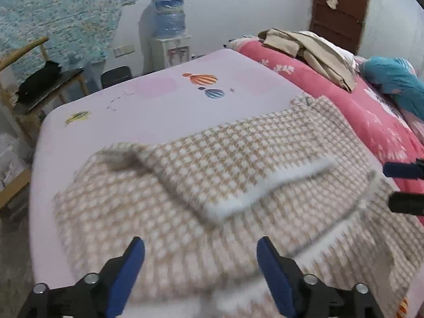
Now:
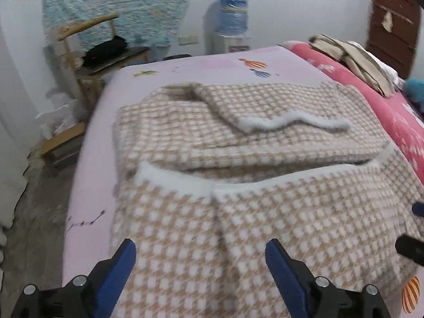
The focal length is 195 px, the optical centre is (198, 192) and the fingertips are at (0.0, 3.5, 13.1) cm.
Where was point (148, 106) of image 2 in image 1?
[86, 191]
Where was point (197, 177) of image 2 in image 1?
[173, 303]
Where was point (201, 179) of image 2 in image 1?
[179, 305]
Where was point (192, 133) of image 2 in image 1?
[150, 235]
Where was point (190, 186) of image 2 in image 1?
out of view
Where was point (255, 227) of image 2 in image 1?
out of view
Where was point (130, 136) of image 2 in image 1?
[77, 243]
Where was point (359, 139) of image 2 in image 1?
[345, 179]
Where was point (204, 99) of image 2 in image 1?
[153, 169]
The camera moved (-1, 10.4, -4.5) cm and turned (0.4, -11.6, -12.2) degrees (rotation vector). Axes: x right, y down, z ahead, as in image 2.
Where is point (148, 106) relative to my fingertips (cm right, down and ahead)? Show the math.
Match in image 1: (86, 191)
Lens distortion: too large to triangulate
Depth ≈ 25.6 cm
Right of the camera ≈ -7.2 cm
Down from the camera ≈ -12.5 cm
Offset = (right, down, depth) − fingertips = (-7.2, -12.5, 25.6) − (0.0, 3.5, 13.1) = (-7.2, -16.0, 12.5) cm
Would the fingertips close on that exact spot? no
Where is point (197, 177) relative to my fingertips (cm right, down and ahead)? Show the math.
Match in image 1: (173, 303)
Lens distortion: too large to triangulate
Depth ≈ 18.6 cm
Right of the camera = (x − centre x) × depth / focal length = (197 − 198) × 18.6 / 195 = -0.1 cm
Down from the camera = (y − centre y) × depth / focal length = (177 − 192) × 18.6 / 195 = -1.4 cm
Offset = (right, down, depth) − fingertips = (-0.1, -1.4, 18.6) − (0.0, 3.5, 13.1) = (-0.1, -4.9, 5.5) cm
Would the fingertips close on that exact spot? no
